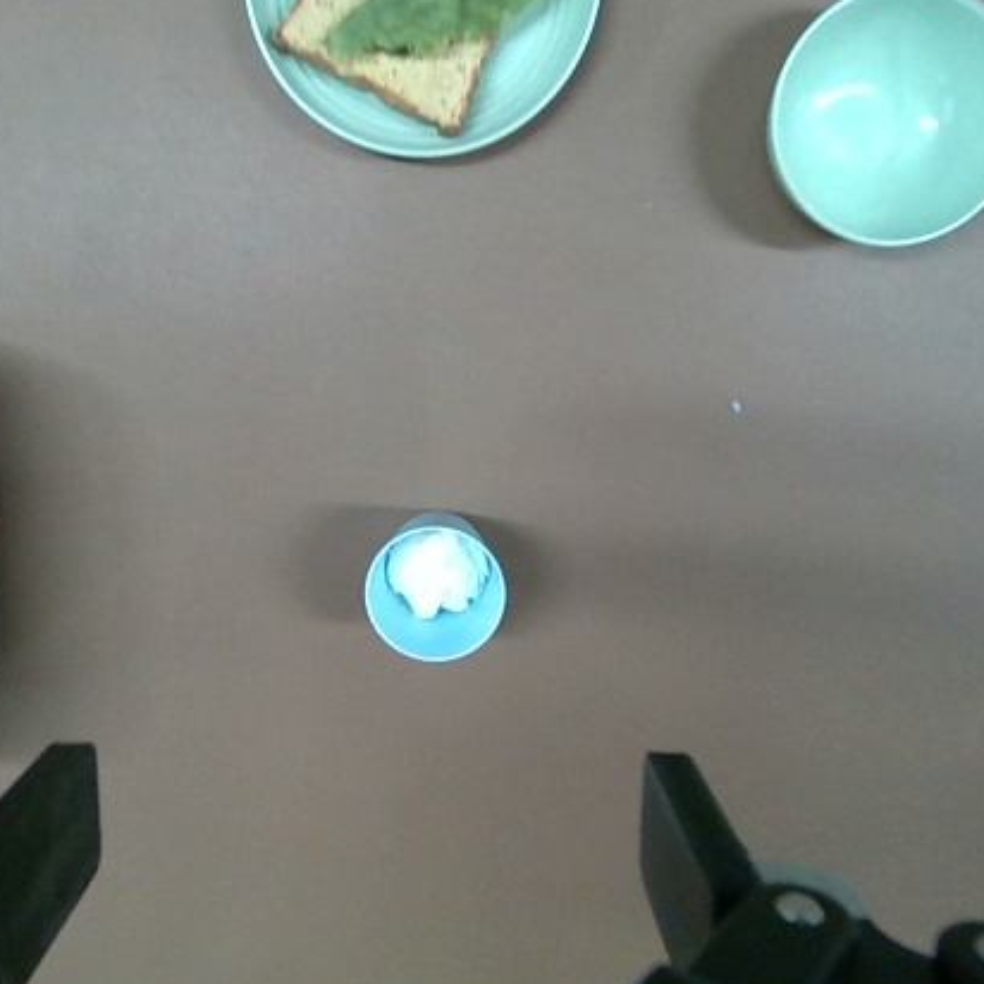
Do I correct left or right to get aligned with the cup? Right.
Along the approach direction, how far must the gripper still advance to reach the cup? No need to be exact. 36 centimeters.
